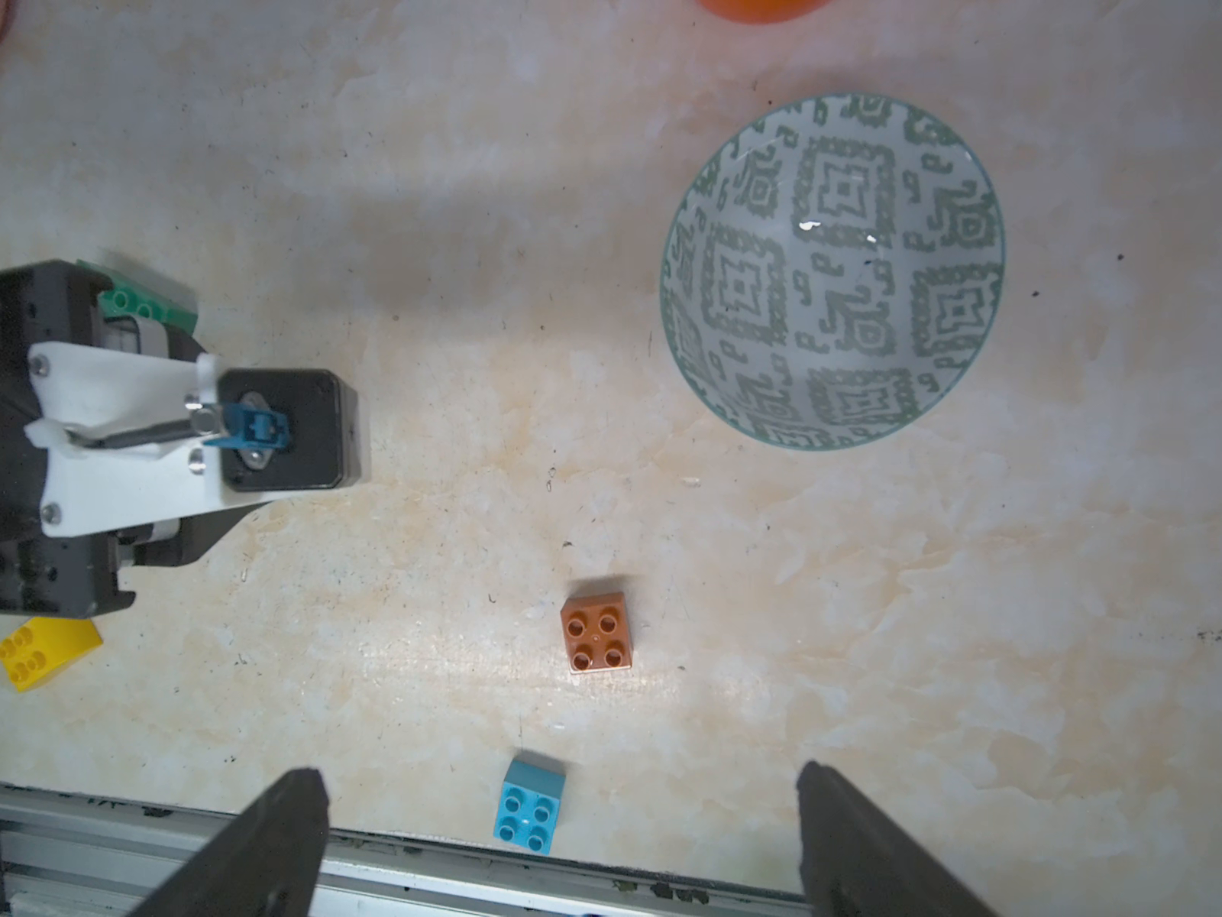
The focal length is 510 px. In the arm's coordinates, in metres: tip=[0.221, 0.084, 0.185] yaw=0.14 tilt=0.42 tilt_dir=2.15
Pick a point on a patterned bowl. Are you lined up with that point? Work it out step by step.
Patterned bowl: pixel (835, 246)
Where the gripper would land: (629, 561)
Error right in the image ~ 0.084 m
Error up in the image ~ 0.134 m
Image right, in the arm's axes = (cos(yaw), sin(yaw)) = (cos(0.14), sin(0.14)) = (0.990, 0.140)
Image up, in the arm's axes = (-sin(yaw), cos(yaw)) = (-0.140, 0.990)
Move = error right * image right + error up * image up = 0.084 * (0.990, 0.140) + 0.134 * (-0.140, 0.990) = (0.064, 0.144) m
Goal = tip + move = (0.221, 0.084) + (0.064, 0.144) = (0.285, 0.228) m
Distance to move = sqrt(0.064**2 + 0.144**2) = 0.158 m
Lined up (within 0.02 m)? 0.158 >= 0.02, so no
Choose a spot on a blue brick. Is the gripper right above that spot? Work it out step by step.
Blue brick: pixel (529, 788)
Where the gripper would land: (629, 561)
Error right in the image ~ -0.049 m
Error up in the image ~ -0.111 m
Image right, in the arm's axes = (cos(yaw), sin(yaw)) = (cos(0.14), sin(0.14)) = (0.990, 0.140)
Image up, in the arm's axes = (-sin(yaw), cos(yaw)) = (-0.140, 0.990)
Move = error right * image right + error up * image up = -0.049 * (0.990, 0.140) + (-0.111) * (-0.140, 0.990) = (-0.033, -0.117) m
Goal = tip + move = (0.221, 0.084) + (-0.033, -0.117) = (0.188, -0.033) m
Distance to move = sqrt((-0.033)**2 + (-0.117)**2) = 0.122 m
Lined up (within 0.02 m)? 0.122 >= 0.02, so no
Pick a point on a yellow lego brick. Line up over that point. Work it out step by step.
Yellow lego brick: pixel (46, 644)
Where the gripper would land: (629, 561)
Error right in the image ~ -0.357 m
Error up in the image ~ -0.061 m
Image right, in the arm's axes = (cos(yaw), sin(yaw)) = (cos(0.14), sin(0.14)) = (0.990, 0.140)
Image up, in the arm's axes = (-sin(yaw), cos(yaw)) = (-0.140, 0.990)
Move = error right * image right + error up * image up = -0.357 * (0.990, 0.140) + (-0.061) * (-0.140, 0.990) = (-0.345, -0.110) m
Goal = tip + move = (0.221, 0.084) + (-0.345, -0.110) = (-0.124, -0.026) m
Distance to move = sqrt((-0.345)**2 + (-0.110)**2) = 0.362 m
Lined up before moving (within 0.02 m)? 0.362 >= 0.02, so no
